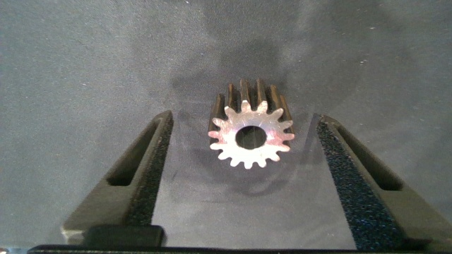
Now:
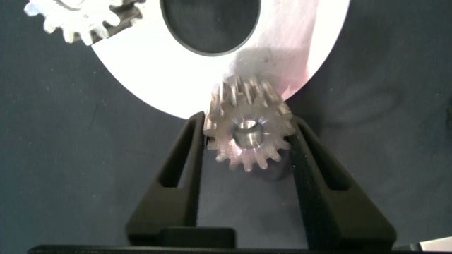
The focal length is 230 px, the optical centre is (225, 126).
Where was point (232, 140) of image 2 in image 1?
moved
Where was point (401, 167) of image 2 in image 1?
out of view
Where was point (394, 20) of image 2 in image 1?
out of view
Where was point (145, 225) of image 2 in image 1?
on the gripper
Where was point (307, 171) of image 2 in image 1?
on the gripper
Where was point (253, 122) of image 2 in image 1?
moved
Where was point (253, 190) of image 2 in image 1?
[389, 146]
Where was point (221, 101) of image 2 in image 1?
moved
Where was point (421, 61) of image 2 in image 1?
out of view
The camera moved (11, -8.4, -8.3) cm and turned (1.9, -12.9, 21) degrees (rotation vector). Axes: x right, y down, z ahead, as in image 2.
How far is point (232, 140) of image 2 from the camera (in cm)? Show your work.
Same point in image 1: it moved, so can't triangulate
Depth: about 10.8 cm
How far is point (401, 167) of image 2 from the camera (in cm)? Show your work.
Same point in image 1: out of view, so can't triangulate
Depth: about 18.8 cm
